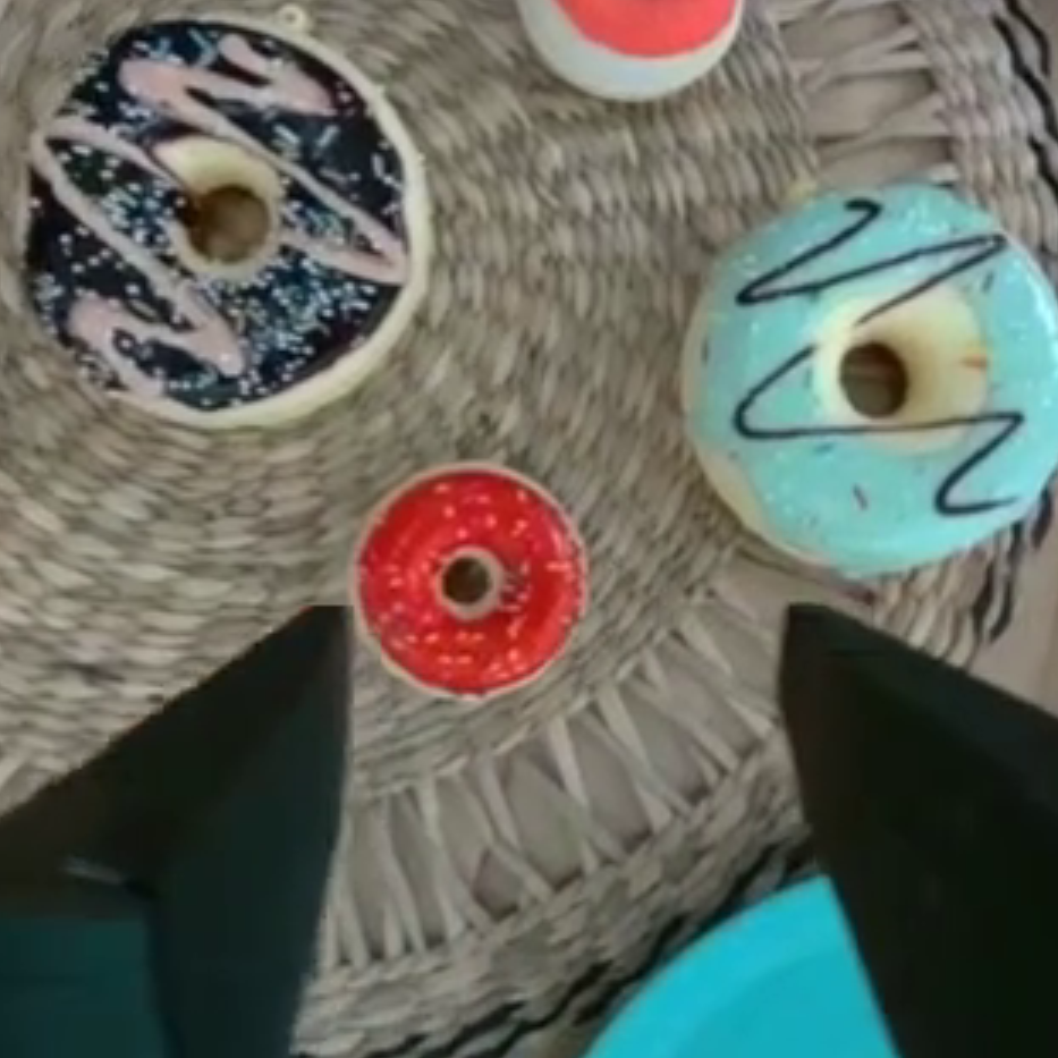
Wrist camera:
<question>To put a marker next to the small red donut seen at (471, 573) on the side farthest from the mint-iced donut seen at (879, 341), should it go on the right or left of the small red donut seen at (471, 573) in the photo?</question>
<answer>left</answer>
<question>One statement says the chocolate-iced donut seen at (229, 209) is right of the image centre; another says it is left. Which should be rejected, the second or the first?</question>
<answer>the first</answer>
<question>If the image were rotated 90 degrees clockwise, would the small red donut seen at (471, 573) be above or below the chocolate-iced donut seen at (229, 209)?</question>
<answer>below</answer>
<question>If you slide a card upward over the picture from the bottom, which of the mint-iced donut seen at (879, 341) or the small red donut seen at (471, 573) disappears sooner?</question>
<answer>the small red donut</answer>
